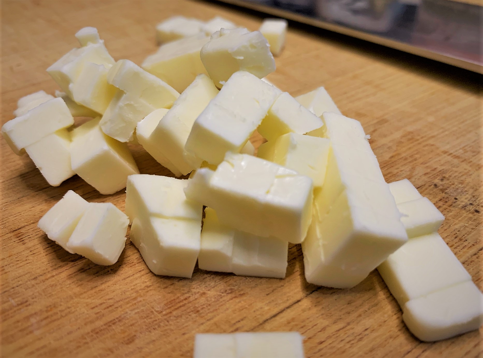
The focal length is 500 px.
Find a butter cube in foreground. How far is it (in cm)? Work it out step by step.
Location: (256, 196)
Endpoints: (193, 177), (310, 213)
Size in pixels = √((310 − 193)² + (213 − 177)²) = 122 px
Physical size ≈ 2.9 cm
Depth = focal length × physical size / size in pixels = 500 × 2.9 / 122 = 11.9 cm
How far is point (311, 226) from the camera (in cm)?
12.8
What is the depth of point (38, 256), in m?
0.131
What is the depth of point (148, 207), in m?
0.123
